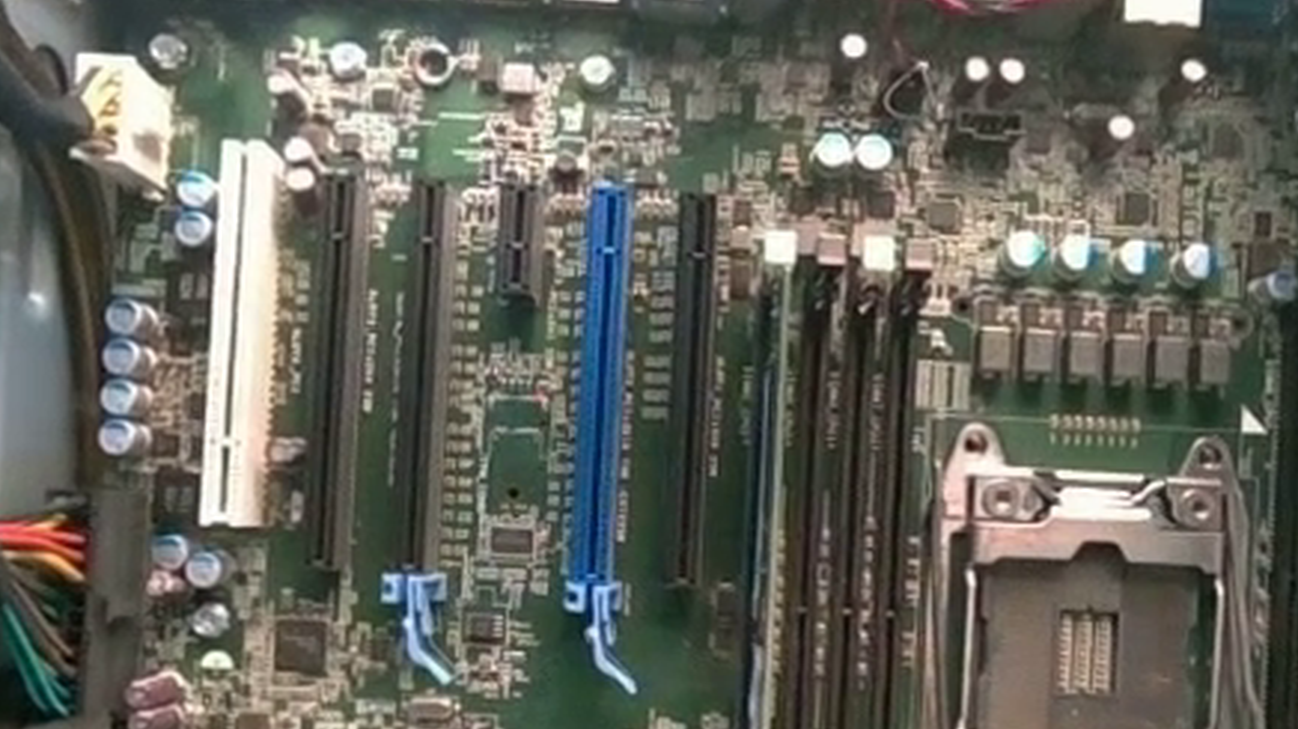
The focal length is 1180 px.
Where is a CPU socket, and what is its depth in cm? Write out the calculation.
Pixel: (1085, 629)
Edges: (926, 642), (1242, 654)
Size in the image = √((1242 - 926)² + (654 - 642)²) = 316 px
Physical size ≈ 7.6 cm
Distance from the camera = focal length · physical size / size in the image = 1180 · 7.6 / 316 = 28.4 cm
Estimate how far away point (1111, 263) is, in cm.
27.6
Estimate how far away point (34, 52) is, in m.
0.251
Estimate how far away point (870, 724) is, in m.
0.273
